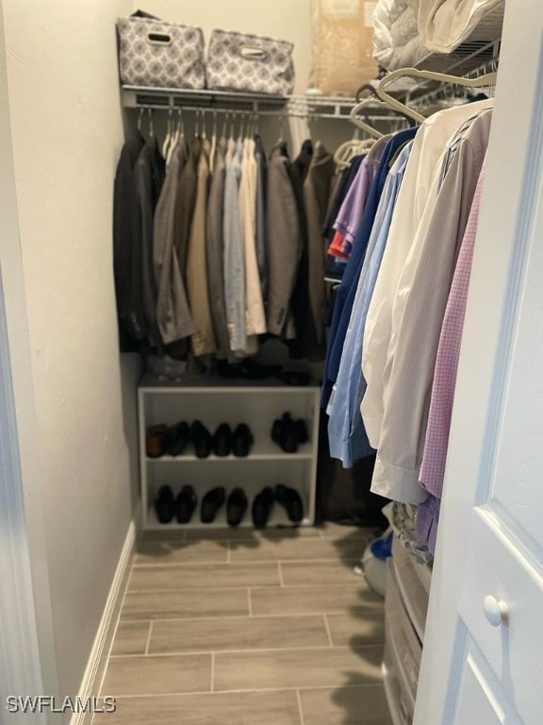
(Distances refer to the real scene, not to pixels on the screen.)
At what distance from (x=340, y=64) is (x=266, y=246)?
0.82 m

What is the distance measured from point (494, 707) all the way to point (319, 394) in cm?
169

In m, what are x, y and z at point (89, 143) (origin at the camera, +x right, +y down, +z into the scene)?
(-0.53, -0.64, 1.52)

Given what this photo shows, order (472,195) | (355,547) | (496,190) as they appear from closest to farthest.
(496,190)
(472,195)
(355,547)

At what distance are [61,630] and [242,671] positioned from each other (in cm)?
70

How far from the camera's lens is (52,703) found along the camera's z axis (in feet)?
3.85

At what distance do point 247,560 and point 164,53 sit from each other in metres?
2.06

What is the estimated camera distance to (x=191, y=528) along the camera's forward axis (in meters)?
2.46

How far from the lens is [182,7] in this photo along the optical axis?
90.4 inches

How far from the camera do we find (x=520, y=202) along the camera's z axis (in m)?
0.66

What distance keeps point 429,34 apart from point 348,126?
4.47ft

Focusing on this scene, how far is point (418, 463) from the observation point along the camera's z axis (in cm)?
99

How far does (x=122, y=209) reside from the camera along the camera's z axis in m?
1.86

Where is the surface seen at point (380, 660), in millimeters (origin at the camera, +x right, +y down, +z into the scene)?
(366, 1000, 1760)

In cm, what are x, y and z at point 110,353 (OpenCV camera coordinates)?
(-56, -3, 182)

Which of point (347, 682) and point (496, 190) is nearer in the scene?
point (496, 190)

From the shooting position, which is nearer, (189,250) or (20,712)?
(20,712)

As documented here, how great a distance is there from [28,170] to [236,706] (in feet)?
5.13

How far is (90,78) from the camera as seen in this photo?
155cm

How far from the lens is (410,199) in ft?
3.57

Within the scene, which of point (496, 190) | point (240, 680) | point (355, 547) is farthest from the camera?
point (355, 547)

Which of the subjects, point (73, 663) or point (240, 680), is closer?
point (73, 663)

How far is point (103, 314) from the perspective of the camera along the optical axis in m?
1.71
